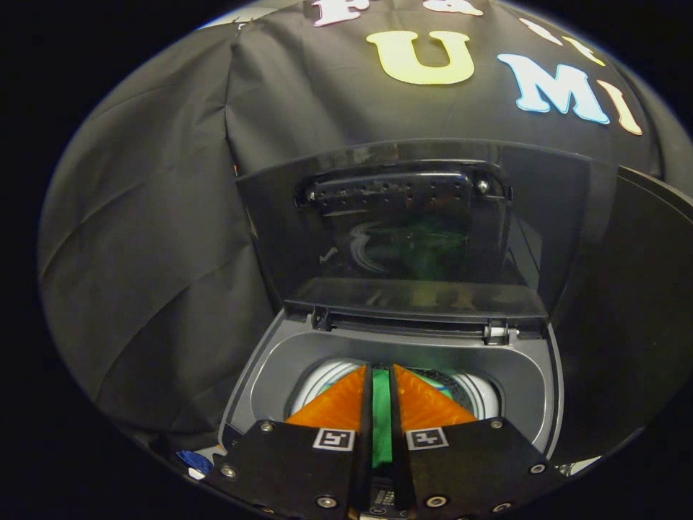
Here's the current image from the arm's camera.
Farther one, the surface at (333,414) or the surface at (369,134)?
the surface at (369,134)

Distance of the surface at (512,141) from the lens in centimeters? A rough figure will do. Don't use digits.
forty-seven centimetres

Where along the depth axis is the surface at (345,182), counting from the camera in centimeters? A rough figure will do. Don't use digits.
nineteen centimetres

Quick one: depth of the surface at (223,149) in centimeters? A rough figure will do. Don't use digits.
fifty-three centimetres

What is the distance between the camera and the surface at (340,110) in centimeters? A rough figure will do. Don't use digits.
fifty-three centimetres

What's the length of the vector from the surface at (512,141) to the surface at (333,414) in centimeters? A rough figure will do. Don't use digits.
seventy-seven centimetres

